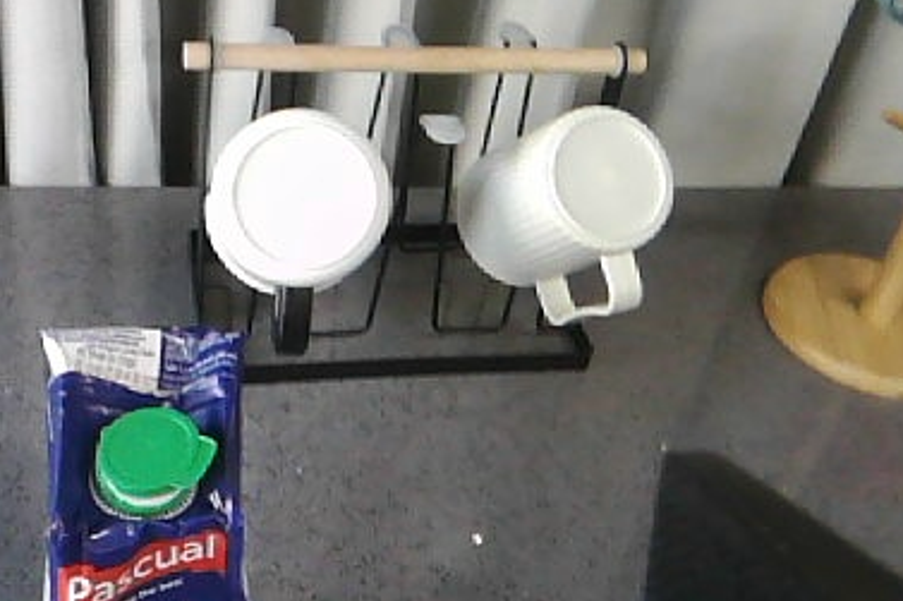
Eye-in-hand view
> To bring the wooden mug tree @ (861, 319) to the cup @ (564, 202), should the robot move it toward the left or the right side of the image?
left
> Is the measured width of the cup @ (564, 202) below 6.2 centimetres?
no
